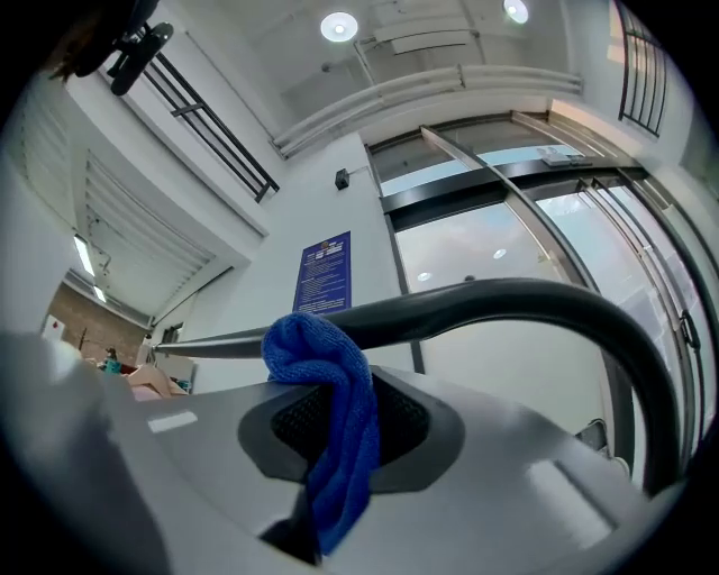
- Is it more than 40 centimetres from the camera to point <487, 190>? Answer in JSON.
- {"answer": true}
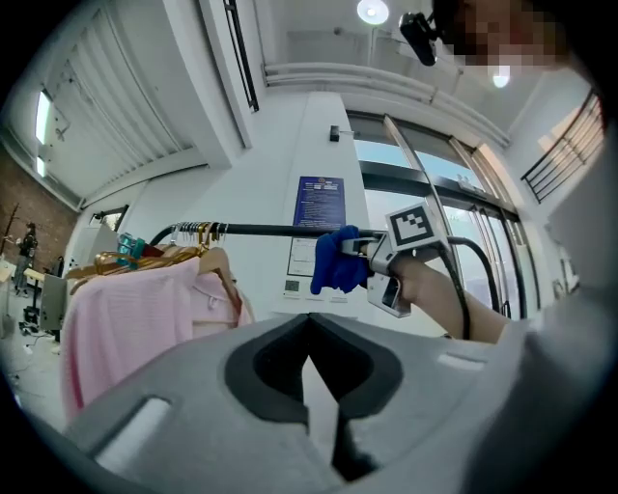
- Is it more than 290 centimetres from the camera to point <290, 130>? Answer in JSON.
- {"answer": false}
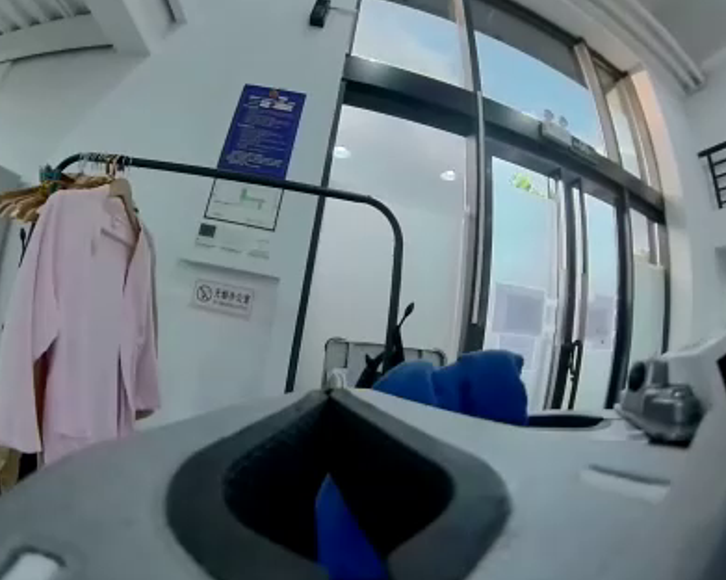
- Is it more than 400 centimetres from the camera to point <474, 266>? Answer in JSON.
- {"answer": false}
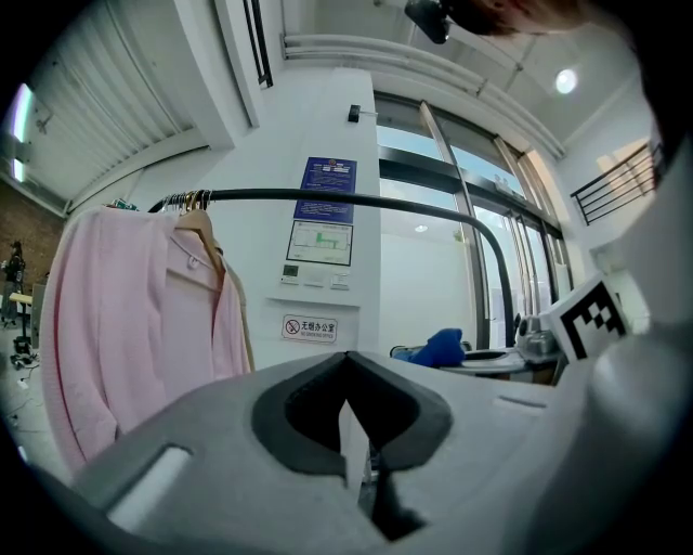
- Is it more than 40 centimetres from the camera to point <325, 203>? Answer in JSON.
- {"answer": true}
